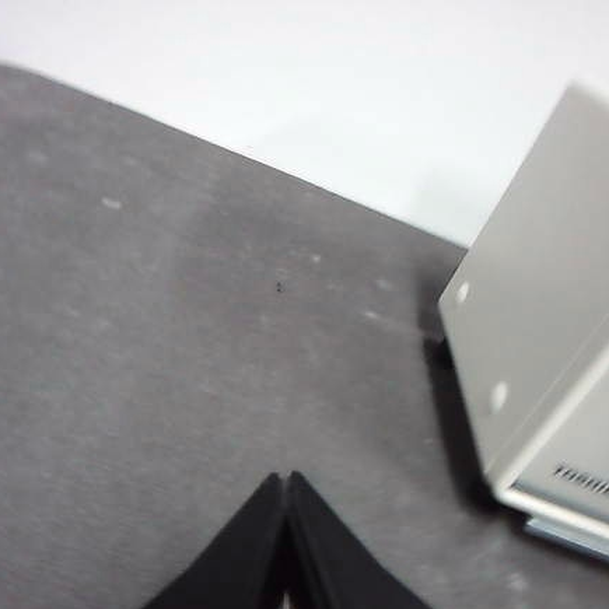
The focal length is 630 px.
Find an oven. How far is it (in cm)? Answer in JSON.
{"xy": [591, 321], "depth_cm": 29.1}
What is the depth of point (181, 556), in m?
0.254
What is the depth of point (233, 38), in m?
0.636
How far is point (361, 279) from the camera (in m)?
0.551
